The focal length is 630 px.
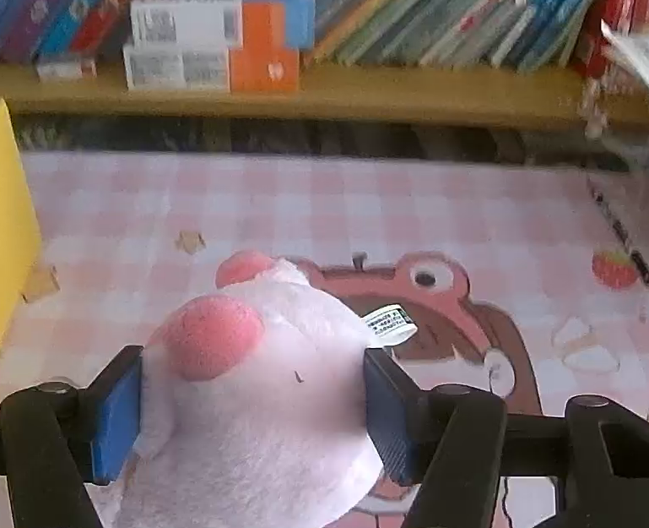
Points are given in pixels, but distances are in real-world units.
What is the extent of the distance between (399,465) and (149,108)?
1.504ft

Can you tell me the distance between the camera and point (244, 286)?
0.474 feet

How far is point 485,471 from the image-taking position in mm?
77

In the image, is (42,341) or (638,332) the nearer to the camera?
(42,341)

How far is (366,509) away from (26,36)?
498 mm

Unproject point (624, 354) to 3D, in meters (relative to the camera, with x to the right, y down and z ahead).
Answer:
(0.195, 0.061, 0.373)

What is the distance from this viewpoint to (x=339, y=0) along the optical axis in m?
0.514

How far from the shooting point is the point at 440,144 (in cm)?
61.3

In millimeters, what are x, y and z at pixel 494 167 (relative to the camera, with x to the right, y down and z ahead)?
(144, -79, 515)

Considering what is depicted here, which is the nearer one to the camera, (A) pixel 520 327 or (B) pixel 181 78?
(A) pixel 520 327

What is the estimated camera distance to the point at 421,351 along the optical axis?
37.2 cm

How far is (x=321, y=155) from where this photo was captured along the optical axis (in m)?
0.558

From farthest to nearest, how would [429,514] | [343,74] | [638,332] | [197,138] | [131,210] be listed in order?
1. [197,138]
2. [343,74]
3. [131,210]
4. [638,332]
5. [429,514]

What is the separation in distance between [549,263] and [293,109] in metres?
0.240

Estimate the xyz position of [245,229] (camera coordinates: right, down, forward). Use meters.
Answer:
(-0.056, -0.024, 0.442)

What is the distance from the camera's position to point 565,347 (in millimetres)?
376

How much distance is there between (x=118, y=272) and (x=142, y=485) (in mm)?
295

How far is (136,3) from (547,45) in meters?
0.372

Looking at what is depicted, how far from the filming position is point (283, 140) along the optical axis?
56.6cm

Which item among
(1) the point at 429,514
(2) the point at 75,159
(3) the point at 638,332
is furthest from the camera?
(2) the point at 75,159

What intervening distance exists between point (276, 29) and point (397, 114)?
123 mm

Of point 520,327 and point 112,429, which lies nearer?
point 112,429

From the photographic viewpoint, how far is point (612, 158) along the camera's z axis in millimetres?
616
